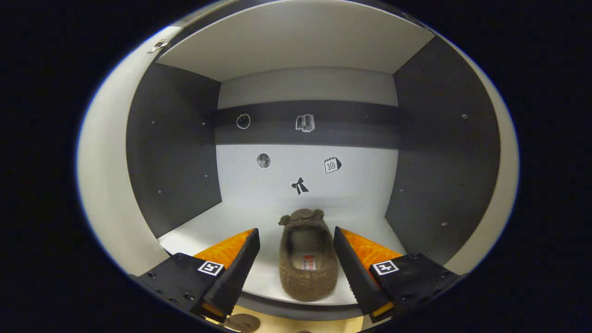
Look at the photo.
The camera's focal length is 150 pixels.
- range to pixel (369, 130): 30.2 cm
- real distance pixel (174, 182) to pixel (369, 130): 46.8 cm
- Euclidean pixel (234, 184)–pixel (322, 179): 25.5 cm
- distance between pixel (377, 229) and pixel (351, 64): 45.7 cm
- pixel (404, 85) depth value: 20.4 cm
